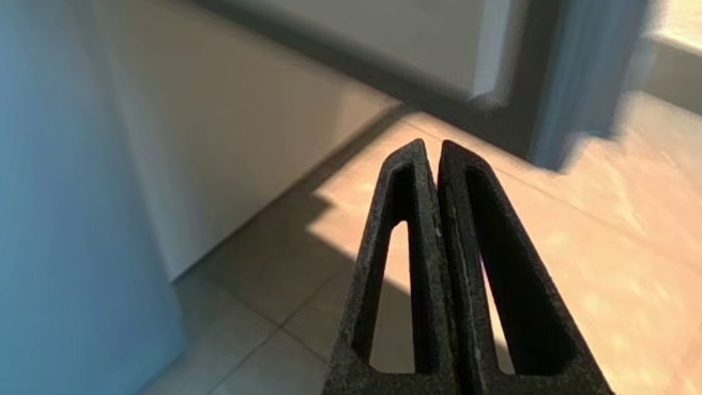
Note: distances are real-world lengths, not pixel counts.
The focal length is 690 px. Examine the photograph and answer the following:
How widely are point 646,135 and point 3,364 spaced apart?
1.374 meters

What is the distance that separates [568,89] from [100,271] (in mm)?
769

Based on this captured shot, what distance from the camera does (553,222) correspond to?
1.422 meters

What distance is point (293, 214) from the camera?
4.759ft

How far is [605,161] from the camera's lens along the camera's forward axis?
5.033 feet

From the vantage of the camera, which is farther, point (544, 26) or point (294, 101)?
point (294, 101)

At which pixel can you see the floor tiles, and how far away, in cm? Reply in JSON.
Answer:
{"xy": [652, 355], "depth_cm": 121.5}

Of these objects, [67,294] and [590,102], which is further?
[67,294]

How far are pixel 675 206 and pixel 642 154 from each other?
0.157 m

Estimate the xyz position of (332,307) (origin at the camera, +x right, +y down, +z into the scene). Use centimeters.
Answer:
(-3.3, 19.7, 128.1)

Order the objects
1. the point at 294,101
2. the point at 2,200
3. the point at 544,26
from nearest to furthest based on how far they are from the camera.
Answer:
1. the point at 544,26
2. the point at 2,200
3. the point at 294,101

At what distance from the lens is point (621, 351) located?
1.220 metres

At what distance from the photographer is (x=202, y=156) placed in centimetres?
111.8

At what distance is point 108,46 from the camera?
86.4 centimetres

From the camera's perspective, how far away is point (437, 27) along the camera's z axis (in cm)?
35.8

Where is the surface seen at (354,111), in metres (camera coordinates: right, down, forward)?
(0.009, -0.176, 1.409)

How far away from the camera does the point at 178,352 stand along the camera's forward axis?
3.923 ft

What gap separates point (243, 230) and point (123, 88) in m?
0.546
